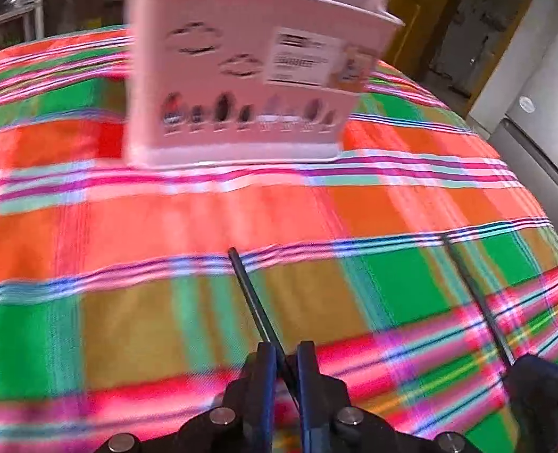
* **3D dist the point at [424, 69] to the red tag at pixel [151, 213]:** Not visible
* **the pink utensil basket at pixel [249, 70] camera range:** 6.2 in
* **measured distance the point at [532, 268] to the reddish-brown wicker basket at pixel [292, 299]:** No reddish-brown wicker basket in this image
* **depth of the point at [67, 315]:** 4.4 in
* **the point at [515, 409] camera distance:** 4.9 in
* **lens-to-black chopstick at pixel [252, 294] distance:** 5.5 in
